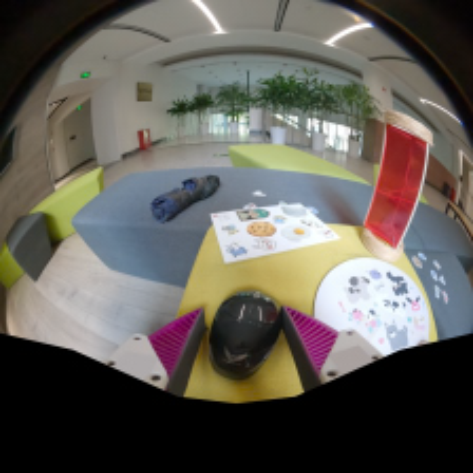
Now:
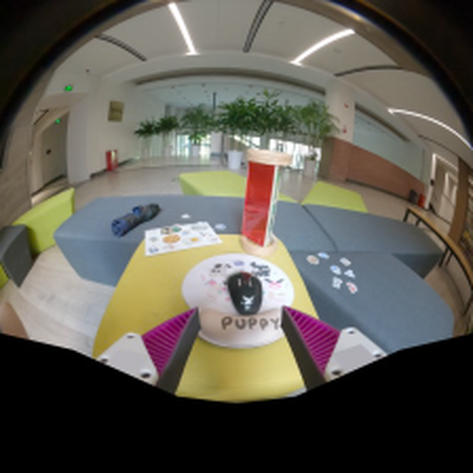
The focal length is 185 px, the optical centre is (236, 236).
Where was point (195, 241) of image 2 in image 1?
[302, 235]
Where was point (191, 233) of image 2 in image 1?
[288, 220]
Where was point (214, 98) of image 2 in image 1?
[247, 76]
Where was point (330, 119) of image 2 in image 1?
[372, 100]
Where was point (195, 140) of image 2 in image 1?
[232, 117]
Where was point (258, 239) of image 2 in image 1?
[393, 237]
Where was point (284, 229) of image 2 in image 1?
hidden
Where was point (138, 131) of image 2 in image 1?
[171, 110]
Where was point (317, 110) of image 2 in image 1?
[358, 91]
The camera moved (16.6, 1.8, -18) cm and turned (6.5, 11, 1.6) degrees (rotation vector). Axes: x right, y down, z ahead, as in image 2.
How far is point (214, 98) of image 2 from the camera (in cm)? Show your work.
Match in image 1: (247, 76)
Lens distortion: too large to triangulate
Depth by eye: about 511.1 cm
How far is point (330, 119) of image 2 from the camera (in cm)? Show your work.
Match in image 1: (372, 100)
Lens distortion: too large to triangulate
Depth by eye: about 327.8 cm
